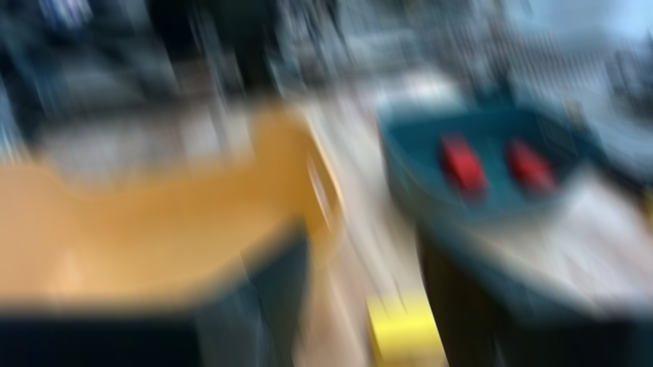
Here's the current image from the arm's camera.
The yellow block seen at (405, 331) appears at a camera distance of 23.8 cm.
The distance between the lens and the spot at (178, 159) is 46.9 cm.
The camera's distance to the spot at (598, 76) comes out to 260.6 cm.
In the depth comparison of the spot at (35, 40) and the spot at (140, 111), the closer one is the spot at (140, 111).
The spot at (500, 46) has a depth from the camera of 323.6 cm.
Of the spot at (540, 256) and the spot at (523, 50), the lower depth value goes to the spot at (540, 256).
